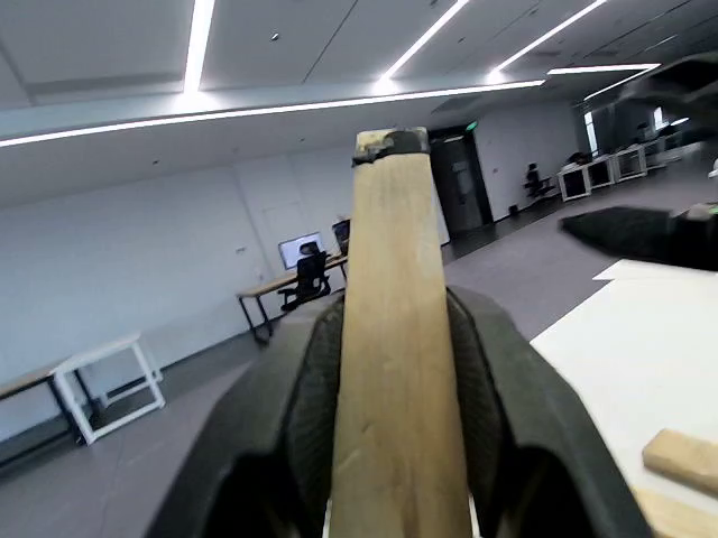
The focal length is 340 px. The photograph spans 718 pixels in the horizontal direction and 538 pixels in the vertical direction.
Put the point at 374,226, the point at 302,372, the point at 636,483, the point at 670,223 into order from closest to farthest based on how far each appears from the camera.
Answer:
the point at 302,372 → the point at 374,226 → the point at 670,223 → the point at 636,483

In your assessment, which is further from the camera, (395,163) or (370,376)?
(395,163)

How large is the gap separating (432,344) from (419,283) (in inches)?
0.69

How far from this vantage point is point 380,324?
0.084 meters

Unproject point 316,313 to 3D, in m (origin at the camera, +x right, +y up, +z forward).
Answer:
(-0.013, -0.006, 0.080)

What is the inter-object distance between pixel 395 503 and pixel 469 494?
1.5 centimetres

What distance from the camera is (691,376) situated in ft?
1.277

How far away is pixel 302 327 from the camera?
0.074 m

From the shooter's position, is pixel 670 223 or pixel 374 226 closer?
pixel 374 226

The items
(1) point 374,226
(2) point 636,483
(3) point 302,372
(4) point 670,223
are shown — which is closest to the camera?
(3) point 302,372

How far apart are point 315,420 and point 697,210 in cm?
20.4

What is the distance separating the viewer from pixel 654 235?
0.172 meters

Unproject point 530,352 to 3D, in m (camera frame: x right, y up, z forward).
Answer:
(0.030, -0.012, 0.064)

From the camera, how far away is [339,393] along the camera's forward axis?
7.6 cm

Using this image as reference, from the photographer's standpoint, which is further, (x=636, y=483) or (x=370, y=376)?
(x=636, y=483)

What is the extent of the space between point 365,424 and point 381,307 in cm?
2.8

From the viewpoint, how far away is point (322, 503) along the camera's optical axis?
0.063 metres

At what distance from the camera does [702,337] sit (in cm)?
44.5

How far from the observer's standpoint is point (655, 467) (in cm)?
29.1

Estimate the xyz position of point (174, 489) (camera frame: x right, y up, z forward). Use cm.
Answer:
(-2.8, -2.9, 4.9)

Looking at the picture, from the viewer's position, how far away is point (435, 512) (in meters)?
0.065

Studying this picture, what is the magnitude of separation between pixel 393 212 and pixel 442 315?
0.118 ft

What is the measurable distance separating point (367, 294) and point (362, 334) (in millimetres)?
11
